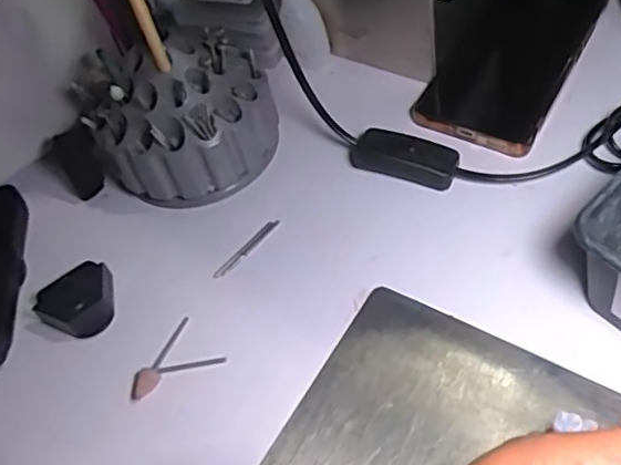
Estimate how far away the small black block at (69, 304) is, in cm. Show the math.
Edge pixels: (33, 306), (114, 306)
Actual span ≈ 4.2 cm
Apparent span = 114 − 33 = 81 px
Focal length ≈ 670 px
Depth = focal length × actual span / apparent span = 670 × 4.2 / 81 = 34.7 cm
